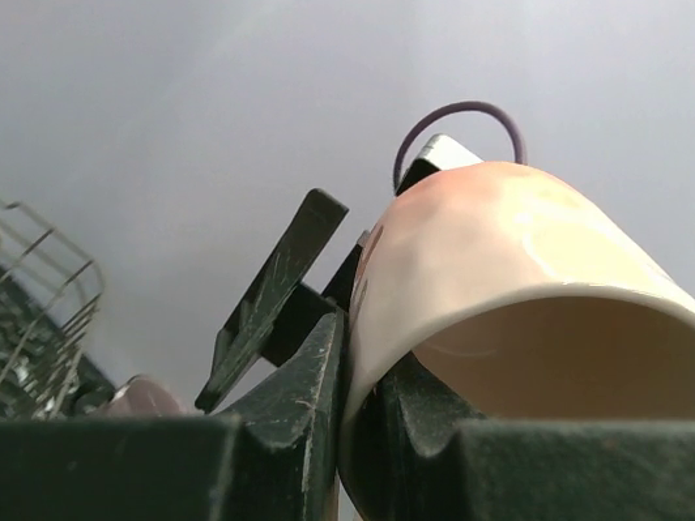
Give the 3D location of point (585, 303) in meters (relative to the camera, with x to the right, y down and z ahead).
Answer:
(0.069, 0.012, 0.144)

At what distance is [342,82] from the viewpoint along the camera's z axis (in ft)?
2.100

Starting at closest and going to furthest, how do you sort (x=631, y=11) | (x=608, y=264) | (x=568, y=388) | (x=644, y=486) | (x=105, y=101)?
(x=644, y=486), (x=608, y=264), (x=568, y=388), (x=631, y=11), (x=105, y=101)

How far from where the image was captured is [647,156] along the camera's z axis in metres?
0.630

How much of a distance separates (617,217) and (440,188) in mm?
598

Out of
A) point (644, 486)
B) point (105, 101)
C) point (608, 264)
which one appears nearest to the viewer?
point (644, 486)

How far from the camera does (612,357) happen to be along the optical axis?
137 millimetres

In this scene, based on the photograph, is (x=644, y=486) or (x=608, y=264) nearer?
(x=644, y=486)

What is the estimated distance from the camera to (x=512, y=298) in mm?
90

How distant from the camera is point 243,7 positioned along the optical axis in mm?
658

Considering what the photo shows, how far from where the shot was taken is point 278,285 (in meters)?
0.258

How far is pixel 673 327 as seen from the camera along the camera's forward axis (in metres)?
0.113

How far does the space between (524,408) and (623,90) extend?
60.2 centimetres

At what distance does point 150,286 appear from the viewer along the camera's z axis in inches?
27.43

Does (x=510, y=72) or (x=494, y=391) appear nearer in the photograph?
(x=494, y=391)

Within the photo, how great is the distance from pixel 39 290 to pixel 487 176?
0.691 meters

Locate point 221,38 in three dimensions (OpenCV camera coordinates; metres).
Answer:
(-0.161, -0.285, 0.664)

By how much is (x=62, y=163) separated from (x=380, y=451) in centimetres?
72.2

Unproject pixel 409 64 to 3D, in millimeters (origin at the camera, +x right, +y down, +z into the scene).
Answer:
(77, -242, 632)

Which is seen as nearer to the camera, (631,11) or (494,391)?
(494,391)

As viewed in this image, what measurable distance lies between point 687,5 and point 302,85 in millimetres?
481

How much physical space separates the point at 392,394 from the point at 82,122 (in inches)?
28.46

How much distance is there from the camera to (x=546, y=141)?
634 millimetres
